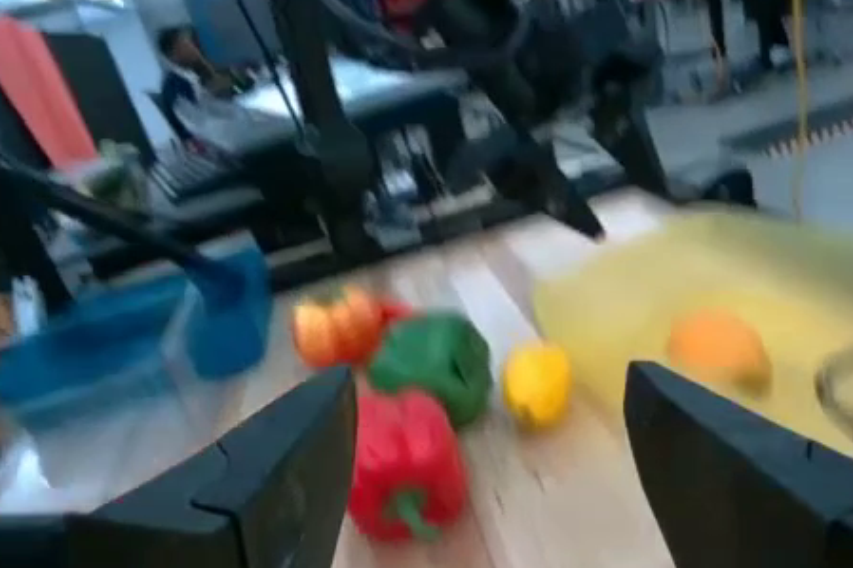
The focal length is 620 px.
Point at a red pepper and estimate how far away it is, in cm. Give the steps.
Position in the image: (409, 473)
Edges: (404, 539), (416, 389)
Size in pixels = sqrt((416 - 404)^2 + (539 - 389)^2) = 150 px
True size: about 8.4 cm
Depth = focal length * true size / size in pixels = 620 * 8.4 / 150 = 34.7 cm
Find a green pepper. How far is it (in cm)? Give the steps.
Position in the image: (434, 356)
Edges: (386, 336), (491, 388)
Size in pixels = sqrt((491 - 386)^2 + (388 - 336)^2) = 117 px
True size: about 8.3 cm
Depth = focal length * true size / size in pixels = 620 * 8.3 / 117 = 44.0 cm
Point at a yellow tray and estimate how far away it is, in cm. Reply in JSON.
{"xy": [831, 291], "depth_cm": 44.0}
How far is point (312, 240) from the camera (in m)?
0.94
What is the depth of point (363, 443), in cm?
33.4
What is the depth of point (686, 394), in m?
0.09
